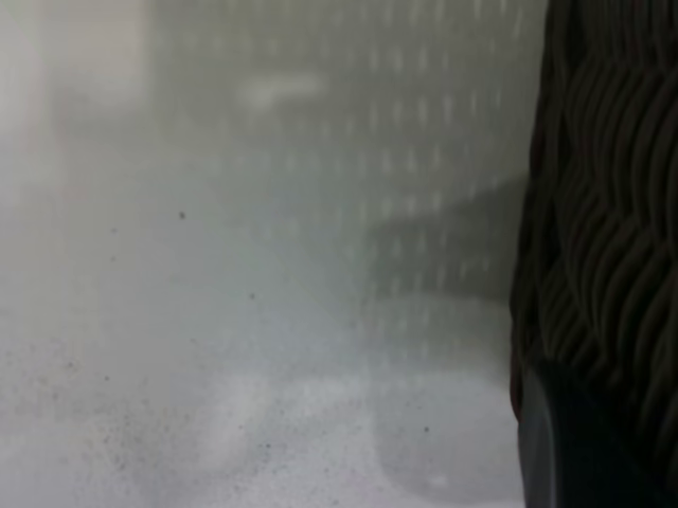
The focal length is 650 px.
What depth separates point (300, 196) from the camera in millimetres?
156

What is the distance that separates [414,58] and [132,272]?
3.24 inches

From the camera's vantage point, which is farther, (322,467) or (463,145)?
(322,467)

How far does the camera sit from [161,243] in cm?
15.2

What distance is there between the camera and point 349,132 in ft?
0.503

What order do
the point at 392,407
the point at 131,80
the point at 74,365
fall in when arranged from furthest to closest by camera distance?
the point at 392,407 > the point at 74,365 > the point at 131,80

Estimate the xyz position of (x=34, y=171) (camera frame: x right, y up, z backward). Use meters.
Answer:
(-0.066, 0.019, -0.140)

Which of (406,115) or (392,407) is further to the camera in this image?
(392,407)

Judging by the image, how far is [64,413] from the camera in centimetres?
16.2

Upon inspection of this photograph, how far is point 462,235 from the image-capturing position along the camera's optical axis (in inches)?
6.74

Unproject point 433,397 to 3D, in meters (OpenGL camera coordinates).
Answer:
(0.025, -0.040, -0.189)

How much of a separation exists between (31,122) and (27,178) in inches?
0.48

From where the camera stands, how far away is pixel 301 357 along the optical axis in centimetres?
17.3

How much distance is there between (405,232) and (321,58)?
48 millimetres

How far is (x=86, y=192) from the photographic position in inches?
5.66

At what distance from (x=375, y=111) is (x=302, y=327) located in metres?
0.058

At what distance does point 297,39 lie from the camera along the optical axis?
0.143m

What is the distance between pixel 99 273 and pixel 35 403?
1.48 inches

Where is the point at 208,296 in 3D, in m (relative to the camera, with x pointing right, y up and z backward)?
(-0.034, -0.009, -0.160)

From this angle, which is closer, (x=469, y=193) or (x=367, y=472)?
(x=469, y=193)

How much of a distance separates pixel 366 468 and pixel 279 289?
0.214 ft

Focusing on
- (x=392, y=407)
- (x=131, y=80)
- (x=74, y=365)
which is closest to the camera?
(x=131, y=80)

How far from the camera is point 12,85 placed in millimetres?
133
